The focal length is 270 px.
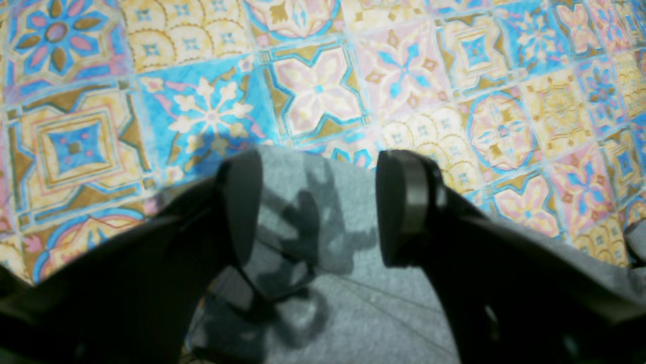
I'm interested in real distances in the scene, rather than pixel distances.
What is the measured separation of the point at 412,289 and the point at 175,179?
0.663 ft

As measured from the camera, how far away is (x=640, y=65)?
0.354 meters

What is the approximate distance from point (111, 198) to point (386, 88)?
234 mm

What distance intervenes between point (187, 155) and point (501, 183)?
0.285 metres

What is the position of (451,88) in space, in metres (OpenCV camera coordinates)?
(0.123, -0.095, 0.271)

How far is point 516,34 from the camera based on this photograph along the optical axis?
0.299m

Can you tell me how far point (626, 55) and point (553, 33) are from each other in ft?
0.422

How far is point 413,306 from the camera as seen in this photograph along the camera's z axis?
22.3 centimetres

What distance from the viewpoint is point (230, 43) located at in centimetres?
22.0

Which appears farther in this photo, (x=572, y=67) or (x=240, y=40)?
(x=572, y=67)

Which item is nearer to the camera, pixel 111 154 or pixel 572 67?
pixel 111 154

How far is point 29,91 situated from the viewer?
18.1 centimetres

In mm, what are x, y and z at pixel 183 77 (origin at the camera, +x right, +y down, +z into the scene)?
(-110, -82, 208)

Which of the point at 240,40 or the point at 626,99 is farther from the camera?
the point at 626,99

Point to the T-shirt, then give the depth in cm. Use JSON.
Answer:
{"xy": [323, 304], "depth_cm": 21.1}

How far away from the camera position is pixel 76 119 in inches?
7.34

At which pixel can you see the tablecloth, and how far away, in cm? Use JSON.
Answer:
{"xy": [323, 76], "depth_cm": 23.7}

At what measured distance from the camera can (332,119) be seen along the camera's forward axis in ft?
0.769

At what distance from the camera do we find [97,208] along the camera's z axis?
0.183 metres
